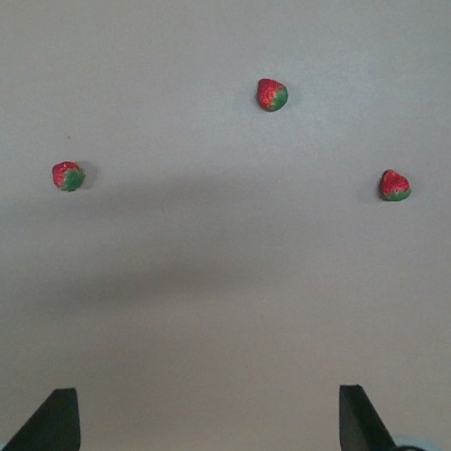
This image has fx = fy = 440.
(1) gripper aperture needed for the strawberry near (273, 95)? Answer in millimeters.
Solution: roughly 34mm
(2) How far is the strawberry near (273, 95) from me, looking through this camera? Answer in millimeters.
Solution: roughly 475mm
